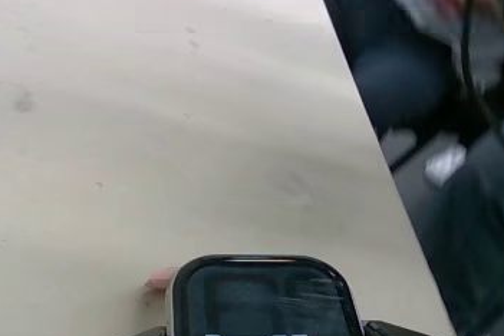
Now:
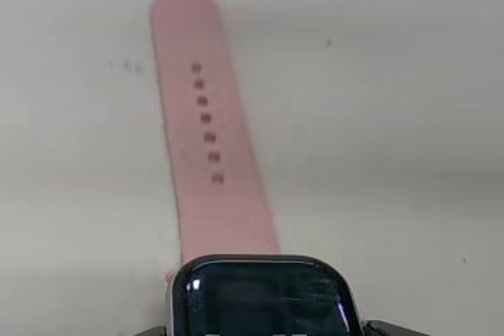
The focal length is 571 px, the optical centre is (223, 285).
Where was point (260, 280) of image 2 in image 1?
on the gripper
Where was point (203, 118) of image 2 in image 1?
hidden
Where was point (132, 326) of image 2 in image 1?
out of view
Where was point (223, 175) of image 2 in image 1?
out of view
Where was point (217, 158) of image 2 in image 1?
out of view
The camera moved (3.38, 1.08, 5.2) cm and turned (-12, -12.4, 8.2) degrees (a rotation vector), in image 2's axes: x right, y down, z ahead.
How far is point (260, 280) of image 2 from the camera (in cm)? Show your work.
Match in image 1: it moves with the camera, so can't triangulate
Depth by eye ≈ 10.2 cm
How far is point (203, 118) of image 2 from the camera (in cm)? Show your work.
Match in image 1: hidden, so can't triangulate
Depth by eye ≈ 15.2 cm
